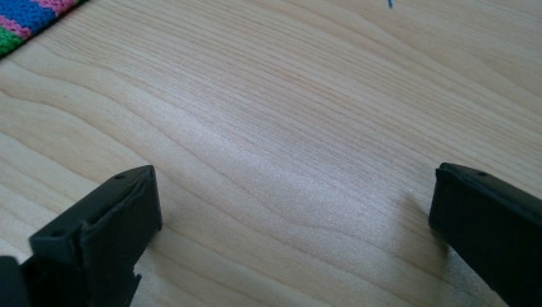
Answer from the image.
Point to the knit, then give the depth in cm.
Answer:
[30, 19], 13cm
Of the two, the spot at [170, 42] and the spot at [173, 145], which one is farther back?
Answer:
The spot at [170, 42].
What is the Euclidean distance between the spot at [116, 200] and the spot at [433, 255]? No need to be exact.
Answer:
Around 10cm.
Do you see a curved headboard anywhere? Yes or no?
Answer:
No.
